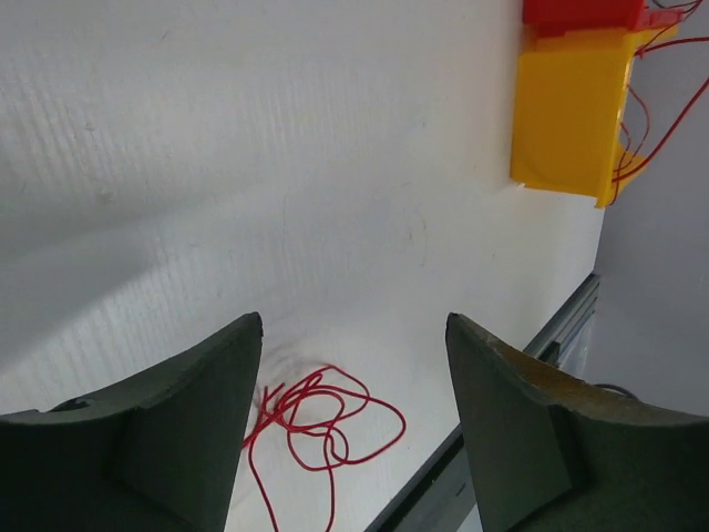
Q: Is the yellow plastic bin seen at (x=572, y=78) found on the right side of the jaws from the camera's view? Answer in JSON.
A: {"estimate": true}
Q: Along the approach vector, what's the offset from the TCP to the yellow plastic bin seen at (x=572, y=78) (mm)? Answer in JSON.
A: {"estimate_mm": 222}
